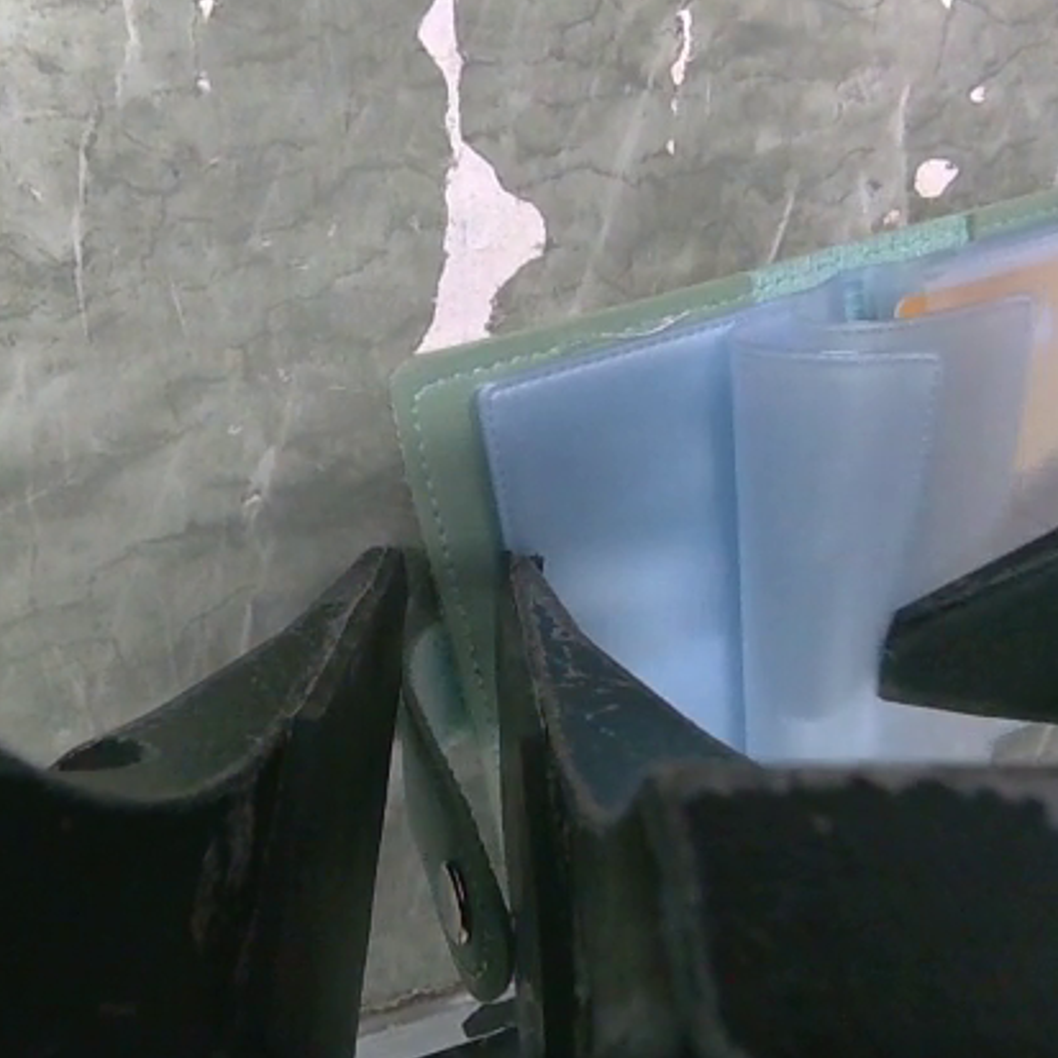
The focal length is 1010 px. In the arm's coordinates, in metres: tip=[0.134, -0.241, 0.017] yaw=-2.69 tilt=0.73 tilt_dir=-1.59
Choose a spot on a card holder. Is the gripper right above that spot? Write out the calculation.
Card holder: at (618, 477)
Spot straight below the gripper: (476, 567)
Offset right in the image ≈ 0.023 m
Offset up in the image ≈ 0.012 m
Image right, in the arm's axes = (cos(yaw), sin(yaw)) = (cos(-2.69), sin(-2.69)) = (-0.900, -0.436)
Image up, in the arm's axes = (-sin(yaw), cos(yaw)) = (0.436, -0.900)
Move = offset right × image right + offset up × image up = 0.023 × (-0.900, -0.436) + 0.012 × (0.436, -0.900) = (-0.015, -0.021) m
Target = tip + move = (0.134, -0.241) + (-0.015, -0.021) = (0.119, -0.262) m
Distance to move = √((-0.015)² + (-0.021)²) = 0.026 m
Lined up (within 0.02 m)? 0.026 ≥ 0.02, so no
